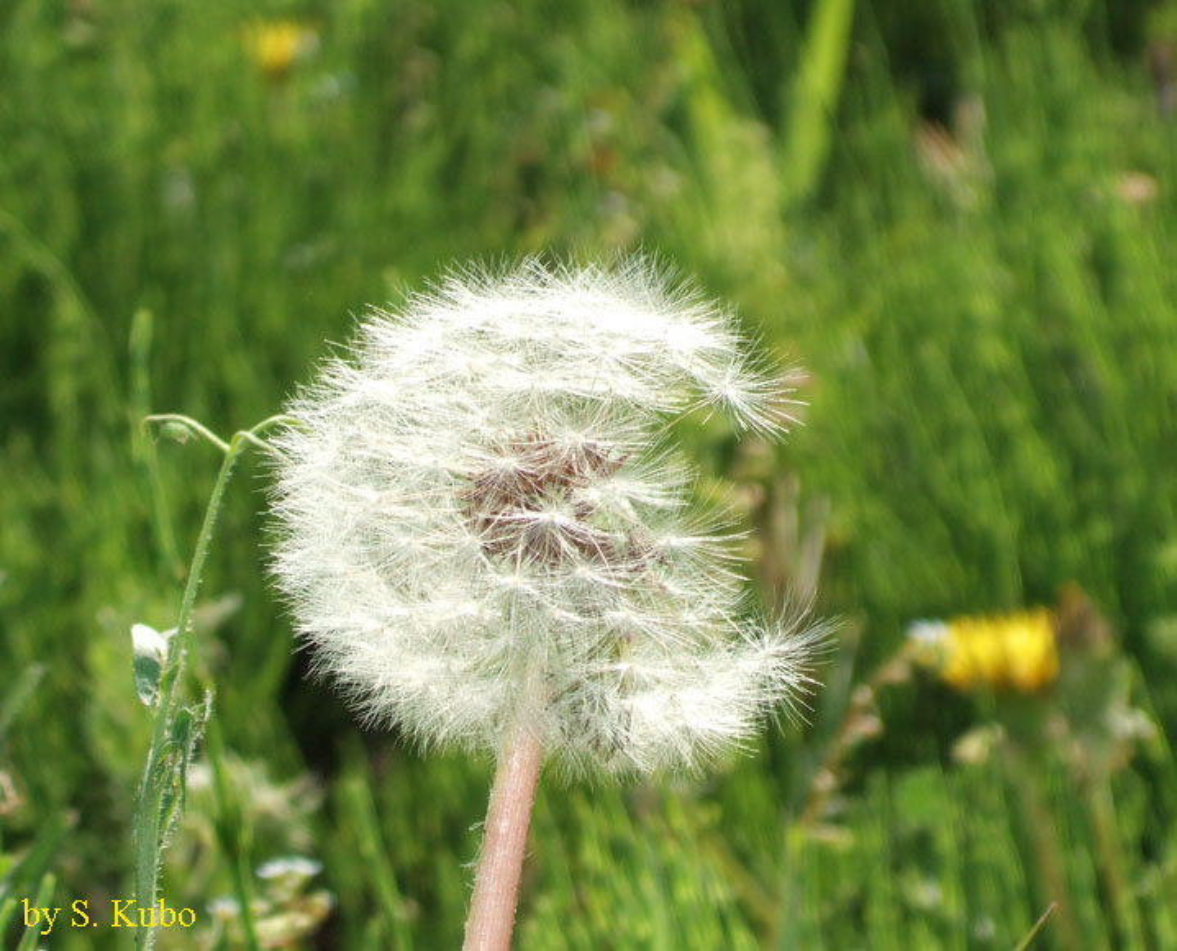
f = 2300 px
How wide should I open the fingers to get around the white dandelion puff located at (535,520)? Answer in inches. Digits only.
1.8
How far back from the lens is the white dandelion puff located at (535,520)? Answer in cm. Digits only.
17.9
